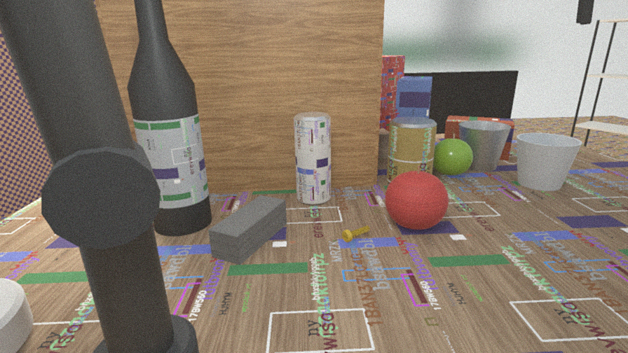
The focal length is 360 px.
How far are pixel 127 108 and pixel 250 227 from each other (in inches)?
11.63

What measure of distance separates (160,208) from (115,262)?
25.9 cm

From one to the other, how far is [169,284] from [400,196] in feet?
0.910

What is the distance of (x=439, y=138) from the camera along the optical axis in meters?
0.910

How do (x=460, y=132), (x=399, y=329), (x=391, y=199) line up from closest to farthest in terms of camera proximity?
(x=399, y=329) → (x=391, y=199) → (x=460, y=132)

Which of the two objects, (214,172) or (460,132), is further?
(460,132)

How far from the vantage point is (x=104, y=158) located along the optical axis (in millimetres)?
178

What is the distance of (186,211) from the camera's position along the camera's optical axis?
1.494ft

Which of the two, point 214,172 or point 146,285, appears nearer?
point 146,285

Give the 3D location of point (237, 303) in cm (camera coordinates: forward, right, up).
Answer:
(33.9, -7.2, -12.0)

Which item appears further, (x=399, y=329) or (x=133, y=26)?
(x=133, y=26)

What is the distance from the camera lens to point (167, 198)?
1.456 feet

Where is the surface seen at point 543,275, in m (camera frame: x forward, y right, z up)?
(0.370, 0.237, -0.102)

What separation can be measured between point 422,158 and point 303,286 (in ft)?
1.011

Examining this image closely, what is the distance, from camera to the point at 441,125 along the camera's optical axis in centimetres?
111.7

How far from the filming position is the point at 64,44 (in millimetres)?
165

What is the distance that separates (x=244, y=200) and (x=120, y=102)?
14.93 inches

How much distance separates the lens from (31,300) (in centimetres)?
34.9

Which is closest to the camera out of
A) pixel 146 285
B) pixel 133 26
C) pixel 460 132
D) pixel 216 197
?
pixel 146 285

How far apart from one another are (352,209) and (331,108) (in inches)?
6.42

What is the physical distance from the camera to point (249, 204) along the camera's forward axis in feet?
1.514

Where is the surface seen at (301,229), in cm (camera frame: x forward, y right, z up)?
(47.3, -1.6, -7.0)

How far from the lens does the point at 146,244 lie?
0.709 ft
